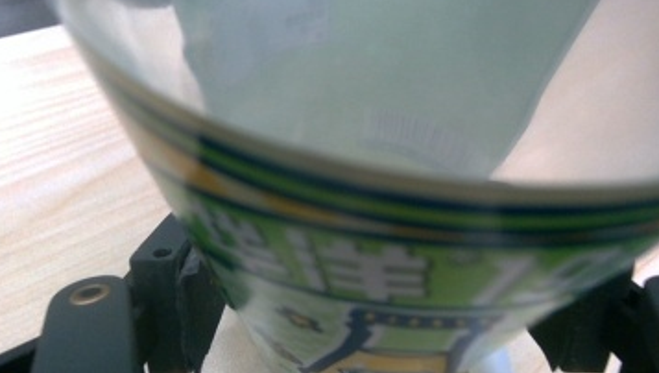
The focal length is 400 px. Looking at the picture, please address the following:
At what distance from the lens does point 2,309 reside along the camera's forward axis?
0.398ft

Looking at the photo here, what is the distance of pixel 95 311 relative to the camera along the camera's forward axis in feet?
0.20

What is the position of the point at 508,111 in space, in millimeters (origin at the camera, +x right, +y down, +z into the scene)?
(64, -27, 144)

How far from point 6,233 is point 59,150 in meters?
0.04

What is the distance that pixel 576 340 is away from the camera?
7.5 centimetres

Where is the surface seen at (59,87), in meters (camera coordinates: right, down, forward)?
(-0.121, -0.044, 0.176)

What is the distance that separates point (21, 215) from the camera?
0.14 meters

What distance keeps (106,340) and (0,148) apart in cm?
14.5

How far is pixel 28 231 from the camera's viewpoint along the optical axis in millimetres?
136

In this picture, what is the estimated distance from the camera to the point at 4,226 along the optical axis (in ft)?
0.45

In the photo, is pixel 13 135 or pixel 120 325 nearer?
pixel 120 325

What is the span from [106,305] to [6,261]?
99mm

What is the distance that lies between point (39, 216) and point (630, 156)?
0.660 feet

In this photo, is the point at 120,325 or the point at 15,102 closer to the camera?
the point at 120,325

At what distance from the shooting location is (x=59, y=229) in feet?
0.45

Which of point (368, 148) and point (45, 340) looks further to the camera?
point (368, 148)

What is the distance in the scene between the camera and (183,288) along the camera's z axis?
73 mm

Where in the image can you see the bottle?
(394, 239)
